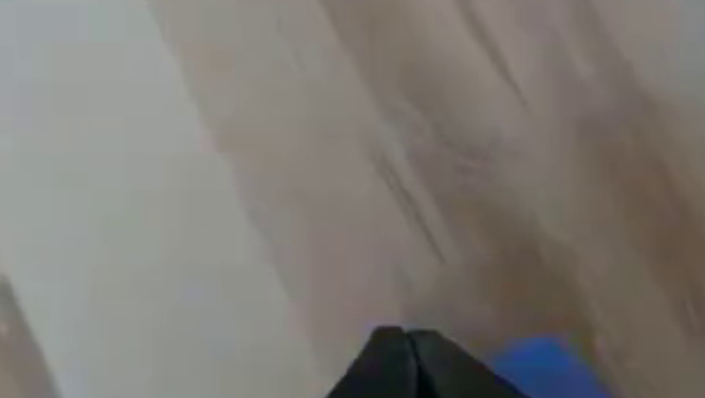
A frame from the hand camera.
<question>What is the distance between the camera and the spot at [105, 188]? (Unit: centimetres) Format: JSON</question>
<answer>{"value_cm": 12.4}</answer>
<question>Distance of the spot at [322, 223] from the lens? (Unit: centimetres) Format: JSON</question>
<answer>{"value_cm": 11.4}</answer>
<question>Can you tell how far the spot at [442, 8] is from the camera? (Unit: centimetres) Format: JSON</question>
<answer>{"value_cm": 10.8}</answer>
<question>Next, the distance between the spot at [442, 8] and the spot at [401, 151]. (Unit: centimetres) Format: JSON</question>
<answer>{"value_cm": 2.1}</answer>
